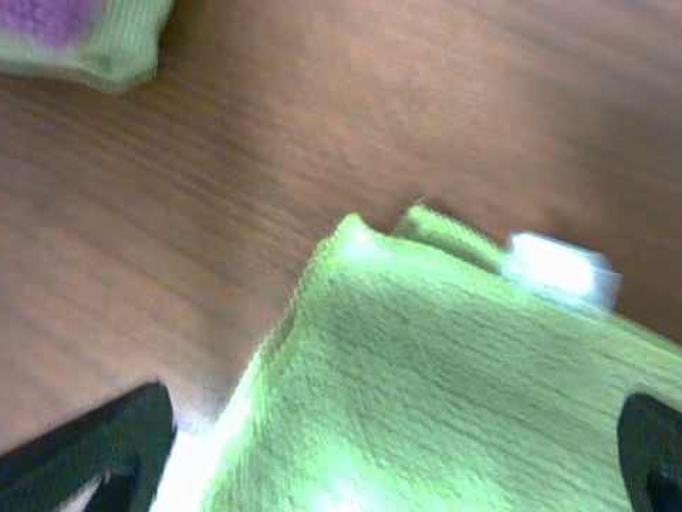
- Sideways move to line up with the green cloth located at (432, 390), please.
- 0.012 meters right
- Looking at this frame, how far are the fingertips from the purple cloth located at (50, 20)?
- 0.136 meters
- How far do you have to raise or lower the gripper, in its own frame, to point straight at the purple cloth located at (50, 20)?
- 0.077 meters up
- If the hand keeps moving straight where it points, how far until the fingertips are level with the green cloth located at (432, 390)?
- 0.039 meters
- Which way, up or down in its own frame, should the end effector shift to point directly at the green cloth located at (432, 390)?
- down
